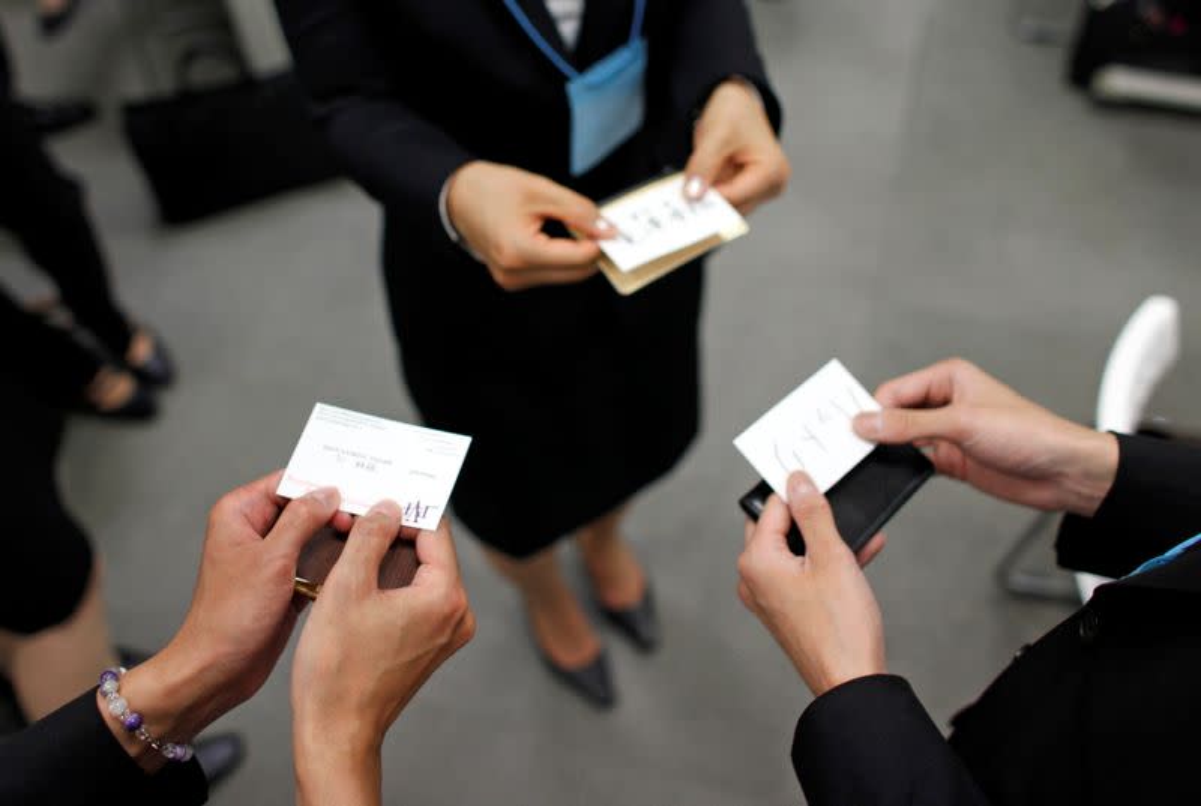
the depth at the beaded bracelet? Give it in mm. 569 mm
the depth at the black bag? Give it in mm. 1794 mm
the depth at the spot at pixel (221, 47)? Give it in mm. 2057 mm
the depth at the white business card near (376, 464)? Give it in mm. 621 mm
the depth at the spot at pixel (808, 137)? Give it in mm. 1951 mm
the depth at the spot at pixel (356, 487)? Give it in mm. 617 mm
Please report the distance between the lens and the spot at pixel (466, 45). Give it in mm. 749 mm
Not the pixel distance, the real one: how far is the black bag near (225, 143) from the beaded bracelet near (135, 718)? Give it in mm. 1405 mm
